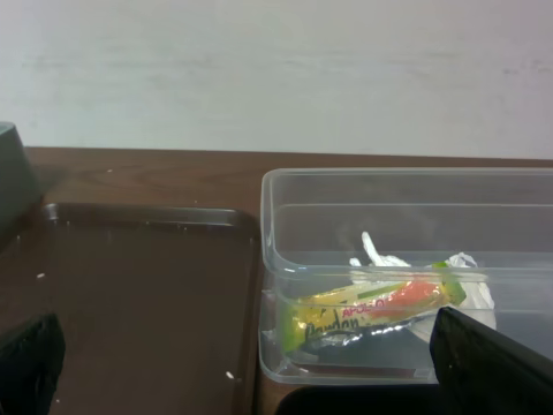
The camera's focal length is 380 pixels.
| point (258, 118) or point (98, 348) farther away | Point (258, 118). |
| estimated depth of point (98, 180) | 52.7 centimetres. |
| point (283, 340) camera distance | 28.2 centimetres. |
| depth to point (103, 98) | 59.1 centimetres. |
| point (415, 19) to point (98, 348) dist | 54.9 centimetres. |
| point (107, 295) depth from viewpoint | 32.7 centimetres. |
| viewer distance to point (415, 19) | 52.4 centimetres. |
